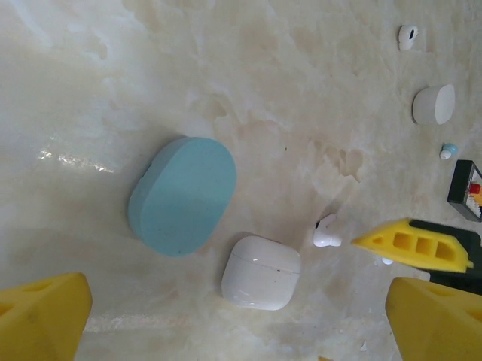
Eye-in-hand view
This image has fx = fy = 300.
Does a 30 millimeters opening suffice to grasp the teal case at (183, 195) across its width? No.
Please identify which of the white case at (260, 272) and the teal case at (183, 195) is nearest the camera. teal case
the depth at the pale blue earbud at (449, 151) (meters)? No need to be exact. 0.39
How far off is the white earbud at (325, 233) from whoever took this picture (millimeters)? 235
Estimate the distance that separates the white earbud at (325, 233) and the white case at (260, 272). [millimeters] 81
